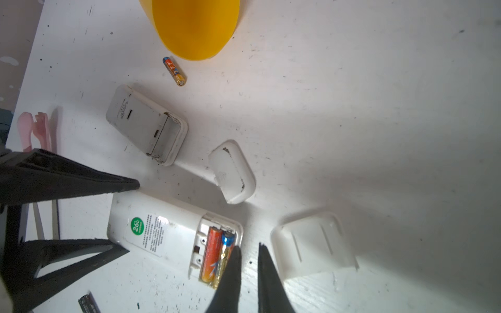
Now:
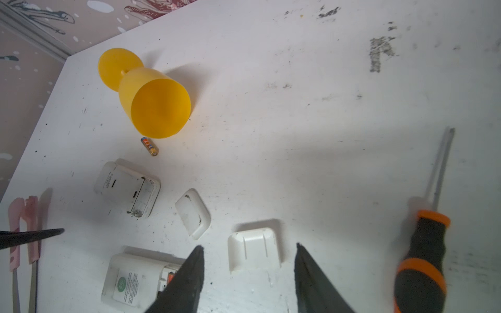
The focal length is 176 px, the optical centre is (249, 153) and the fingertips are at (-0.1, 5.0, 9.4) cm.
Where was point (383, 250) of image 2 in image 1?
out of view
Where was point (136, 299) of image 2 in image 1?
[161, 248]
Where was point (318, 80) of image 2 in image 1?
out of view
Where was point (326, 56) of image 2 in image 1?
out of view
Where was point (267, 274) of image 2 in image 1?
[332, 275]
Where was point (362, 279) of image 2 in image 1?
out of view
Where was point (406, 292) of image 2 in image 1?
out of view
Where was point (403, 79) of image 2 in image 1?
out of view
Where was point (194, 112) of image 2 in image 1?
[240, 26]
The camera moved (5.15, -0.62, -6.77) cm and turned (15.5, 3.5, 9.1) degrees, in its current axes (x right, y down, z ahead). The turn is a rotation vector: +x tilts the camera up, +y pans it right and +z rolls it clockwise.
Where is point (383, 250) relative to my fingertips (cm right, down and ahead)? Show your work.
Match in image 1: out of view, so can't triangulate
Depth by eye: about 14.9 cm
Right of the camera: about 11.3 cm
Down from the camera: about 7.7 cm
Offset = (right, down, depth) - fingertips = (11.3, 7.7, 14.9) - (-0.1, 5.0, 9.4) = (11.4, 2.7, 5.5) cm
Between the fingers? no
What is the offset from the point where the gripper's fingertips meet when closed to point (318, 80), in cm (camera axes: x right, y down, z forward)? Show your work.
Match in image 1: out of view, so can't triangulate
Depth by eye: about 21.8 cm
Right of the camera: about 8.6 cm
Down from the camera: about -8.6 cm
Offset = (right, down, depth) - fingertips = (8.6, -8.6, 21.8) - (-0.1, 5.0, 9.4) = (8.7, -13.6, 12.4) cm
Between the fingers? no
